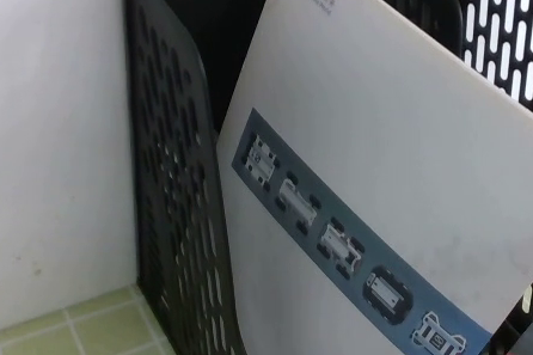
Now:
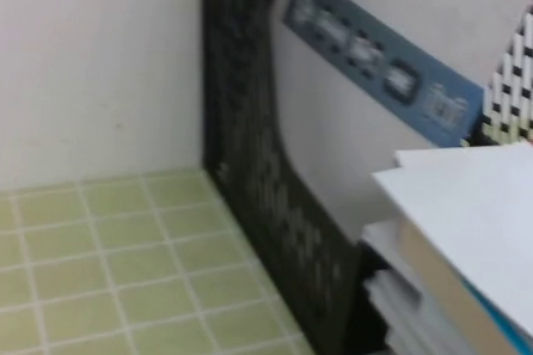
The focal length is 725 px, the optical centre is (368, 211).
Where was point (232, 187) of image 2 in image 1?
[177, 332]
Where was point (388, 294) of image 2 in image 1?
out of view
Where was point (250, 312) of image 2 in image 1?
out of view
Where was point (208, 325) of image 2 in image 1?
out of view
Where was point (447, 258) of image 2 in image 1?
out of view
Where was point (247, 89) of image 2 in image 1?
[195, 261]
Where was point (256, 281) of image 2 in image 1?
out of view
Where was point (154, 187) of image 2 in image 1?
[84, 329]
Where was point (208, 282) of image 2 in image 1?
out of view
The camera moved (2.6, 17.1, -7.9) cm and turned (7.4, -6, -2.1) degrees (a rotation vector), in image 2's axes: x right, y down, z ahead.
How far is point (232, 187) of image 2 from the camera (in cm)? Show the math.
Match in image 1: (177, 332)
Lens distortion: small
Without the rotation = (177, 332) rotated by (-7.4, 6, 2.1) degrees = (246, 421)
Shift in y = 421 - 187 = 234 px
Pixels from centre = 421 - 211 = 210 px
Depth = (focal length * move down - pixels from centre * move ahead) / shift = (725 * 17.1 - 210 * (-7.9)) / 234 = (12397.5 - (-1659)) / 234 = 14056.5 / 234 = 60.1 cm
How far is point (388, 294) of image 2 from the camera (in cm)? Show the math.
Match in image 1: out of view, so can't triangulate
Depth: about 39.7 cm
